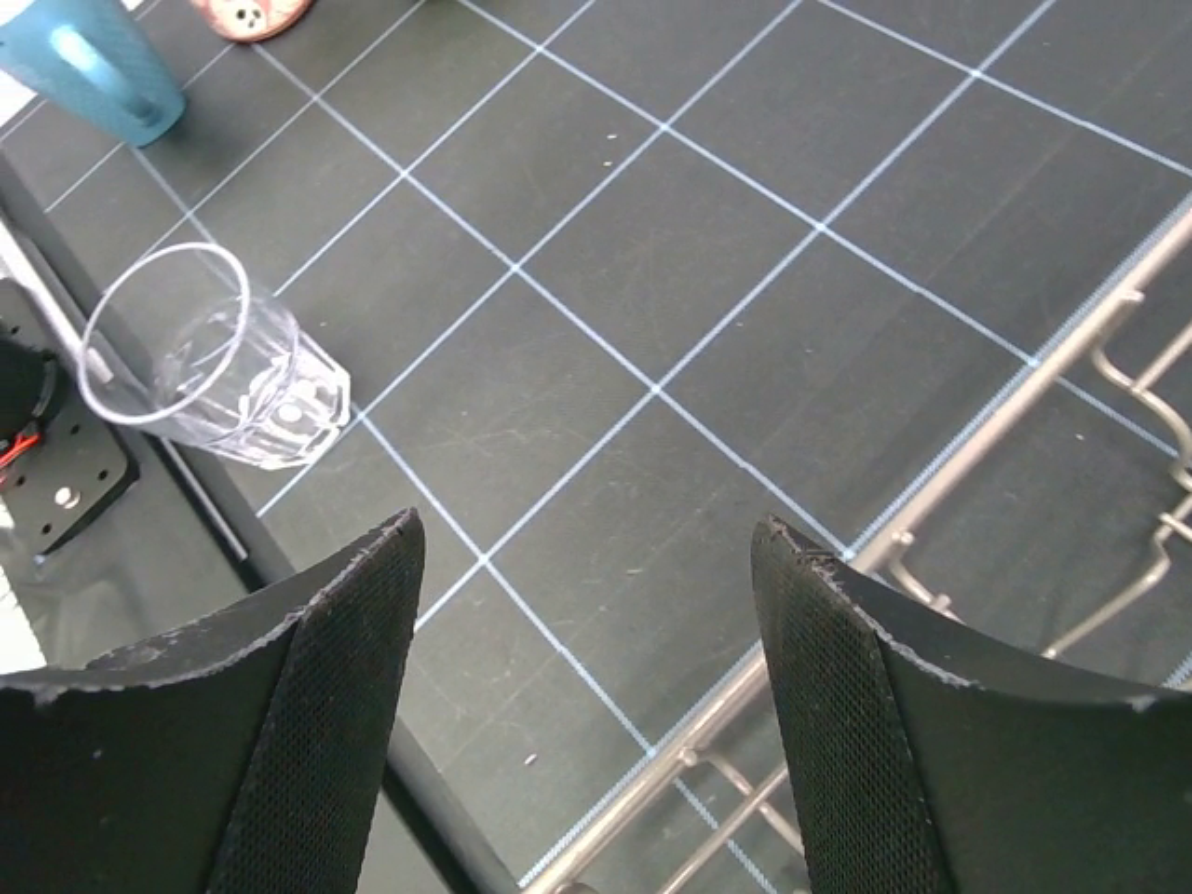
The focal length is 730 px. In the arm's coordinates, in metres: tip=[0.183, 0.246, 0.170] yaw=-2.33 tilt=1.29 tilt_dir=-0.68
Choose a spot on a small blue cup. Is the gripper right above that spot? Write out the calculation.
Small blue cup: at (94, 75)
Going straight down, the gripper lands at: (696, 642)
Offset right in the image ≈ -0.313 m
Offset up in the image ≈ 0.307 m
Image right, in the arm's axes = (cos(yaw), sin(yaw)) = (cos(-2.33), sin(-2.33)) = (-0.688, -0.725)
Image up, in the arm's axes = (-sin(yaw), cos(yaw)) = (0.725, -0.688)
Move = offset right × image right + offset up × image up = -0.313 × (-0.688, -0.725) + 0.307 × (0.725, -0.688) = (0.438, 0.016) m
Target = tip + move = (0.183, 0.246) + (0.438, 0.016) = (0.621, 0.262) m
Distance to move = √(0.438² + 0.016²) = 0.438 m
Lined up (within 0.02 m)? 0.438 ≥ 0.02, so no
